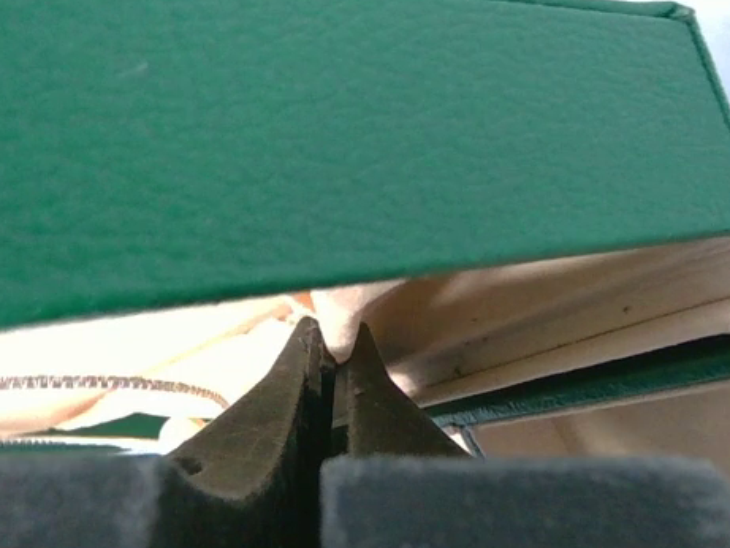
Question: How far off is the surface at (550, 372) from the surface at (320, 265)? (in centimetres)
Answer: 5.5

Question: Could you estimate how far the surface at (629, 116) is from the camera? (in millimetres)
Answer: 74

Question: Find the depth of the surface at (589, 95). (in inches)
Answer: 2.9

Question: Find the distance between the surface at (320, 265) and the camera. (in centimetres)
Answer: 5.7

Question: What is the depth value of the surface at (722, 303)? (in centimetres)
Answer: 7.8

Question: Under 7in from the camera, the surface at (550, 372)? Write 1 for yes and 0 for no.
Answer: 1

